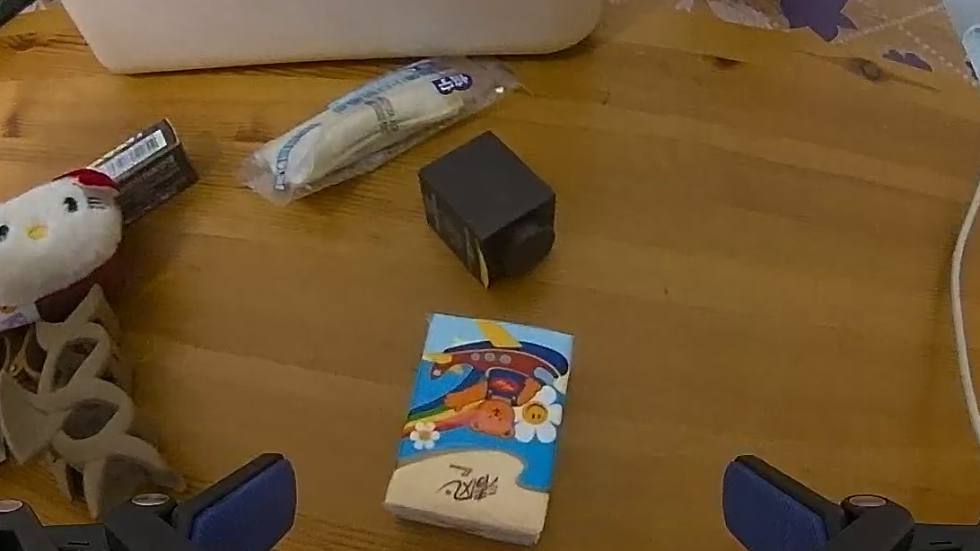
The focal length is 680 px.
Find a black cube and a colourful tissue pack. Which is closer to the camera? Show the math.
Black cube: at (486, 214), depth ≈ 21.7 cm
Colourful tissue pack: at (489, 425), depth ≈ 19.4 cm
Depths: 19.4 < 21.7
Answer: colourful tissue pack
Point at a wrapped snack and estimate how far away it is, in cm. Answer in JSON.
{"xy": [380, 124], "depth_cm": 25.2}
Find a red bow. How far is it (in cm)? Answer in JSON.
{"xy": [96, 180], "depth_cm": 21.4}
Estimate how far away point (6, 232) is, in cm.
19.0
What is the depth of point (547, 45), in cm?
28.4
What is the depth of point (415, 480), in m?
0.186
